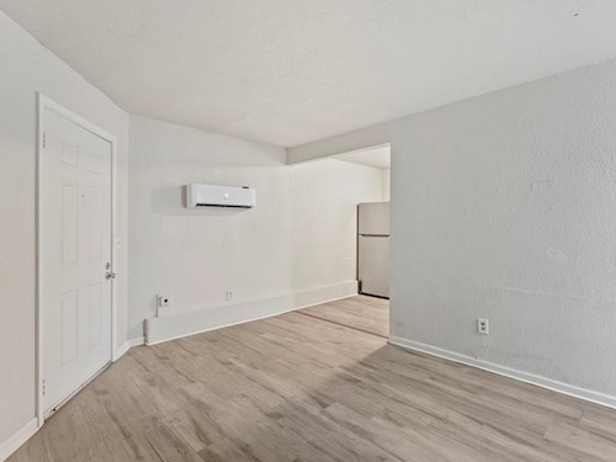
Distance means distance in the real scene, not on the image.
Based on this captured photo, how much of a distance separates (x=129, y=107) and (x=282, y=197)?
7.17 ft

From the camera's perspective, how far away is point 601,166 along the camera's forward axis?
2.19 m

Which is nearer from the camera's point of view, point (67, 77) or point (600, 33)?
point (600, 33)

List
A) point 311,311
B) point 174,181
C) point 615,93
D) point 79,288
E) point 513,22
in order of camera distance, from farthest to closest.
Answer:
point 311,311 > point 174,181 > point 79,288 > point 615,93 > point 513,22

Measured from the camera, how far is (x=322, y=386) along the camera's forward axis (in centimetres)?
258

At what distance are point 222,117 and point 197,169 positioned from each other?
75 centimetres

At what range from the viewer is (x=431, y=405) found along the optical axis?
225 cm

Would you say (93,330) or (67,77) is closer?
(67,77)

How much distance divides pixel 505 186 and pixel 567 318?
1104mm

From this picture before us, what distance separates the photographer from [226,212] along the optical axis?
4.19 meters

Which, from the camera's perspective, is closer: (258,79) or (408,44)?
(408,44)

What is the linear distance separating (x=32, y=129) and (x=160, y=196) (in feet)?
5.32

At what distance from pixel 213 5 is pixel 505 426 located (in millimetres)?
2951

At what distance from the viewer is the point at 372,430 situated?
6.56 feet

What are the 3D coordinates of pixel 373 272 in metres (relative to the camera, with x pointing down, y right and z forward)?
(0.76, 1.21, 5.91)

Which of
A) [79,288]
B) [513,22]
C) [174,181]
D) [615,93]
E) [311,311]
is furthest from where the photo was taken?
[311,311]

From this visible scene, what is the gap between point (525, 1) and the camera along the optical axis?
5.29 feet

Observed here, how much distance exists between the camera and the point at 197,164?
3949 millimetres

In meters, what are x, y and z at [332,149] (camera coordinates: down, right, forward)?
(-1.05, 0.32, 4.18)

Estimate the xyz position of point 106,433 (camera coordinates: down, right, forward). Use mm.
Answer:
(1215, -1204, 2072)

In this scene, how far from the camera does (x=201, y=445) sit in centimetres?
193

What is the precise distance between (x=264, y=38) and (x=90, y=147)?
1736mm

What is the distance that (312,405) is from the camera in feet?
7.54
